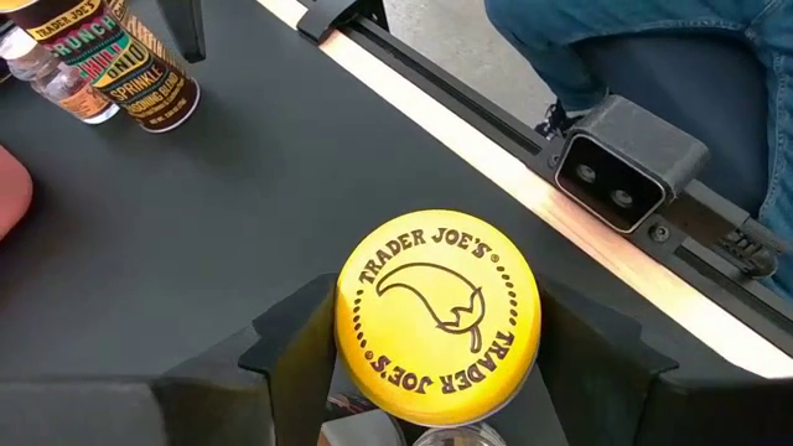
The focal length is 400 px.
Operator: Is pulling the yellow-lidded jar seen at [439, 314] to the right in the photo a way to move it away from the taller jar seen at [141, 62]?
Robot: Yes
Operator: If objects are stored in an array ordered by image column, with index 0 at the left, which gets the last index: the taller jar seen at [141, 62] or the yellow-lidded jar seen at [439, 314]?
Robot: The yellow-lidded jar
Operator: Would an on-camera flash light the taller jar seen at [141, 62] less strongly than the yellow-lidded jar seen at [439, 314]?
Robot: Yes
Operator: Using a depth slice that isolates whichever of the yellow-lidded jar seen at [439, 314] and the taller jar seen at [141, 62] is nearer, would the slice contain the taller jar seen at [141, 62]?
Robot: No
